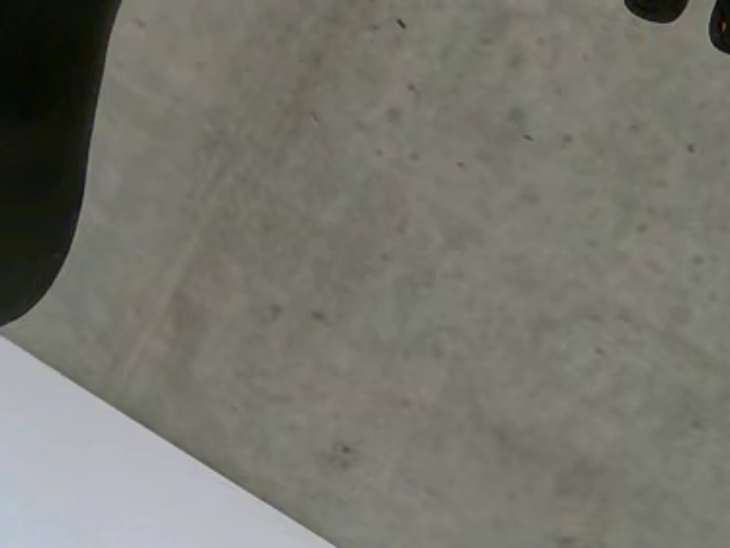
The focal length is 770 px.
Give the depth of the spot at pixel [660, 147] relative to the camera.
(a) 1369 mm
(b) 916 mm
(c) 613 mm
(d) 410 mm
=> c
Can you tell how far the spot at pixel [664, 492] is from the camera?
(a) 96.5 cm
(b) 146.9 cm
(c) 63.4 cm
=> c
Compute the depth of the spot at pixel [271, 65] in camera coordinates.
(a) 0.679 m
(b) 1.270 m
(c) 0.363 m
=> a
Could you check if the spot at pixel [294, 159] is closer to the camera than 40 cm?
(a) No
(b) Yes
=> a
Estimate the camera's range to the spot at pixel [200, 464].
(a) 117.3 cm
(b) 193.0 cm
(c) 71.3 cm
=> c
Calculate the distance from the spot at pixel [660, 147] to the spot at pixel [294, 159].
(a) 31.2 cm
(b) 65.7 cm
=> a
